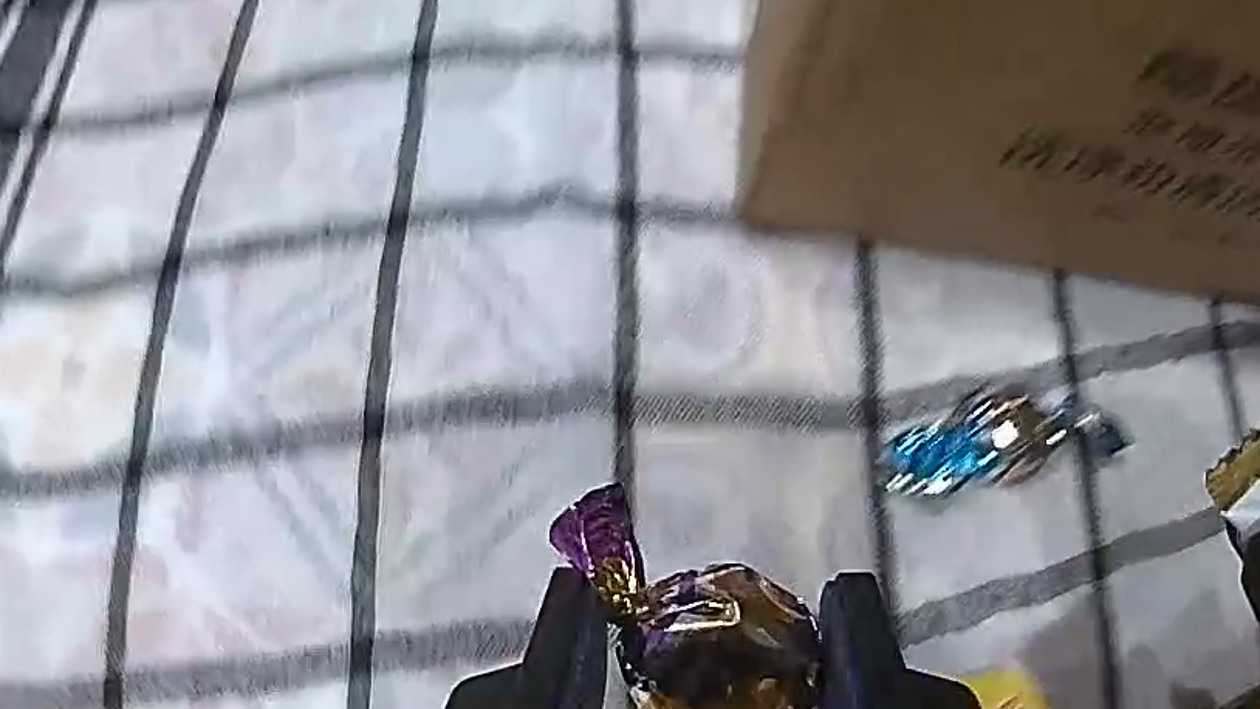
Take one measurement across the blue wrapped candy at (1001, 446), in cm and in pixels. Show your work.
Real size ~ 2.3 cm
Edge pixels: (989, 387), (1009, 480)
Apparent size = sqrt((1009 - 989)**2 + (480 - 387)**2) = 95 px
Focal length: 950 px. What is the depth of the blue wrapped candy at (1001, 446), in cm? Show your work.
Distance = focal length * real size / apparent size = 950 * 2.3 / 95 = 23.0 cm
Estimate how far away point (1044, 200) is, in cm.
21.3
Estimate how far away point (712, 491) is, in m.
0.214
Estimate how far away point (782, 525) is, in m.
0.213
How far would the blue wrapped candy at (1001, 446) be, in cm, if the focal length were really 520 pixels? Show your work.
Distance = focal length * real size / apparent size = 520 * 2.3 / 95 = 12.6 cm
